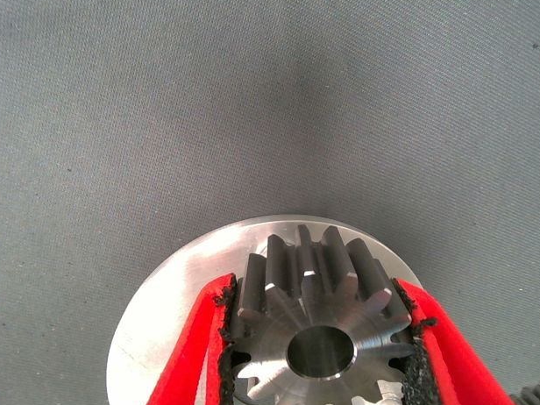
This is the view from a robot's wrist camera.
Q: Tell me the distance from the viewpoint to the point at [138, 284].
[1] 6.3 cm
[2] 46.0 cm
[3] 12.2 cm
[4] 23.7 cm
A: [3] 12.2 cm
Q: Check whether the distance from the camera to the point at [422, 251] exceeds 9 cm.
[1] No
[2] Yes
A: [2] Yes
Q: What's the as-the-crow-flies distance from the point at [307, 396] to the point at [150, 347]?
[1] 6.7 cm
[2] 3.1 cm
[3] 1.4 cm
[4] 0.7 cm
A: [1] 6.7 cm
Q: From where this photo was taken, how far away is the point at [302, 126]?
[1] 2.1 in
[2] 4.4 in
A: [2] 4.4 in
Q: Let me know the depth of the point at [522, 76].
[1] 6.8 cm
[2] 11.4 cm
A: [2] 11.4 cm
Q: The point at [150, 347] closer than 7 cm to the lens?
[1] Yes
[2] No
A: [2] No
